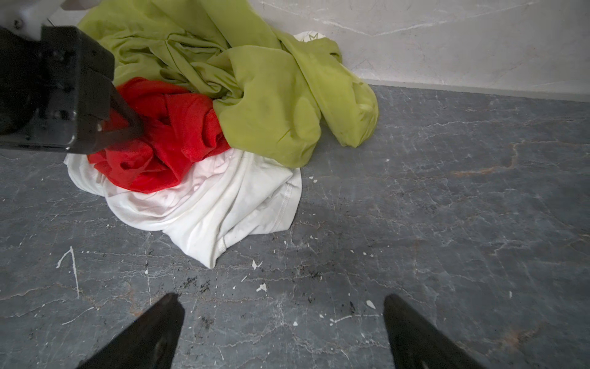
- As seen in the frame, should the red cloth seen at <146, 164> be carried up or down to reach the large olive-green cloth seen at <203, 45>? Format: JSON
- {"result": "up"}
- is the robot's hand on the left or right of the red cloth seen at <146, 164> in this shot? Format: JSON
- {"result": "right"}
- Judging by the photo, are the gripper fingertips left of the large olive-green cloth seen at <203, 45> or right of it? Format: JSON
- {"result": "right"}
